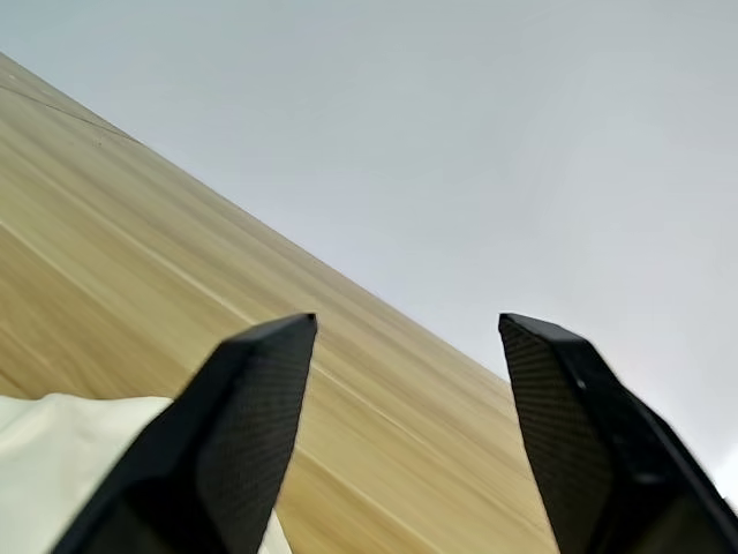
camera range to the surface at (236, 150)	22 in.
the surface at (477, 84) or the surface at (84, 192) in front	The surface at (84, 192).
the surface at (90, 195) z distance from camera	15 in.
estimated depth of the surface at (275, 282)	18 in.
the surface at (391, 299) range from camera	24 in.
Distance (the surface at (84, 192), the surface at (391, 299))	17 in.
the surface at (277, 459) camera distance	3 in.
